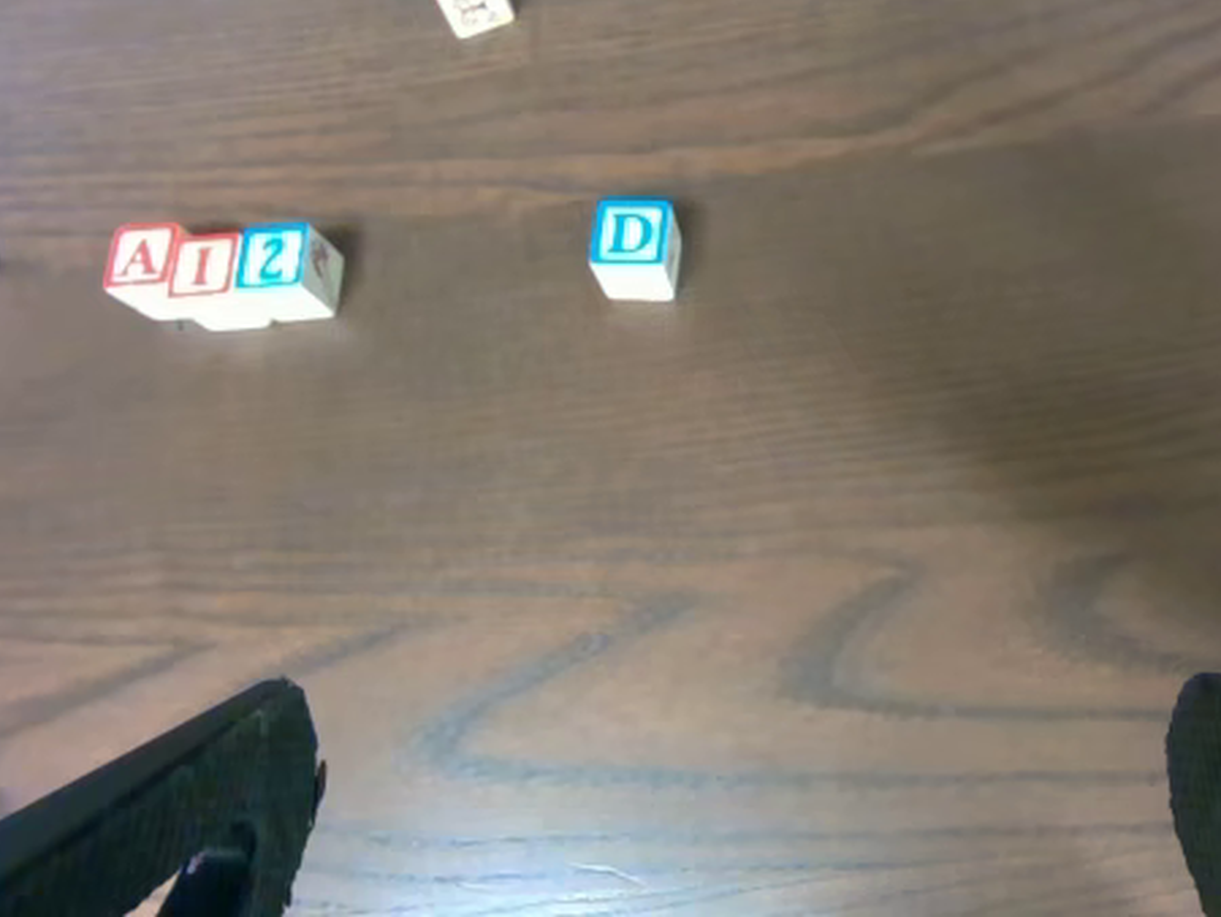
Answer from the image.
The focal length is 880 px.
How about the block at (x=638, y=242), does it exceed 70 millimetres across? No
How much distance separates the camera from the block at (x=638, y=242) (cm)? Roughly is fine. 35 centimetres
